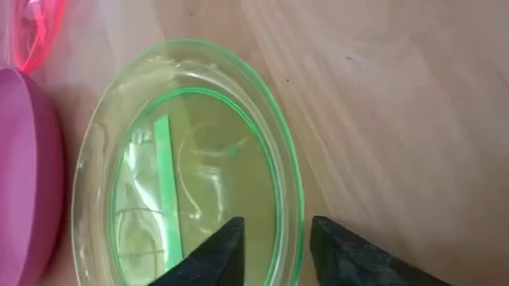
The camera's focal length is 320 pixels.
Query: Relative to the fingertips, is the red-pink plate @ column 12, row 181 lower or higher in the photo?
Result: Higher
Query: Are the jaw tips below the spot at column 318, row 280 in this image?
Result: No
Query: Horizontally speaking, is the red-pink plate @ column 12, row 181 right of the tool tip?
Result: No
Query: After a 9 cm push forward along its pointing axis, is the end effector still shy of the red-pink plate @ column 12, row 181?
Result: Yes
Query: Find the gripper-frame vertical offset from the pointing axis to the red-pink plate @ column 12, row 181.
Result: 4.2 cm down
